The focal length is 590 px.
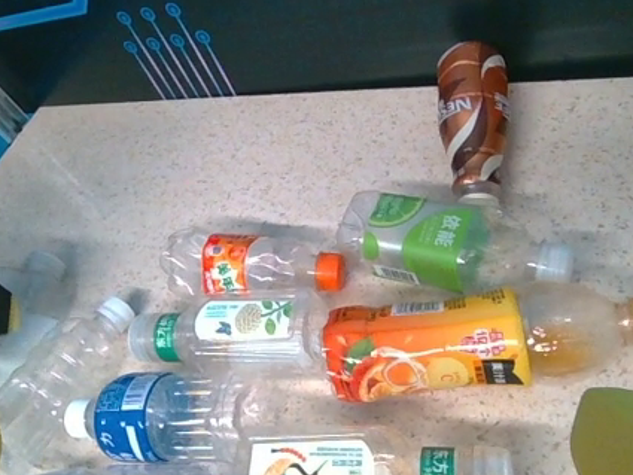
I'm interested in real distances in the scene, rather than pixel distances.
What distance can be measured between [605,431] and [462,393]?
1.070 ft

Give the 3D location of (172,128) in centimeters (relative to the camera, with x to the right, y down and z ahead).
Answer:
(-17.6, -13.3, 69.4)

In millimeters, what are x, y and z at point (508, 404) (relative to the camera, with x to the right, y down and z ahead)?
(123, 107, 390)

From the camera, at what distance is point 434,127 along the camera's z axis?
55.0 centimetres

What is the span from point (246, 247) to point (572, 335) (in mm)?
240

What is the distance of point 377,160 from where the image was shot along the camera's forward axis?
1.806ft

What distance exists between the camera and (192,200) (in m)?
0.61

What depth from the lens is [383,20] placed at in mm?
543

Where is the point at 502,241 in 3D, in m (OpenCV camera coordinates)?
(0.123, 0.002, 0.399)

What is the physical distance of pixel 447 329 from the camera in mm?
367

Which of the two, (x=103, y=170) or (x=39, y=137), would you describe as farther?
(x=39, y=137)

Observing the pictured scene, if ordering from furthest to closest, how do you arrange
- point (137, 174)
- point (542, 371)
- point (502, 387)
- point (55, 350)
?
1. point (137, 174)
2. point (55, 350)
3. point (502, 387)
4. point (542, 371)

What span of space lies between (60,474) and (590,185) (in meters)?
0.45

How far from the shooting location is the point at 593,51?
50.8 centimetres

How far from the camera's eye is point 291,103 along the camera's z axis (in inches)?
25.35

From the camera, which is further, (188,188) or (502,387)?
(188,188)

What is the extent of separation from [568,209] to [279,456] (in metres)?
0.28

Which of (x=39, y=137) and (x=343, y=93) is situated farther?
(x=39, y=137)

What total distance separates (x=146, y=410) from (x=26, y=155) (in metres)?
0.53

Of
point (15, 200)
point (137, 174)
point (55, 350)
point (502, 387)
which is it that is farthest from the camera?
point (15, 200)

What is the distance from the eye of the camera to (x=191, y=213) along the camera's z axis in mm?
596

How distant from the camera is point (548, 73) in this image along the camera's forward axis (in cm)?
53.9

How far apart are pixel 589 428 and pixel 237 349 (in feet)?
1.12
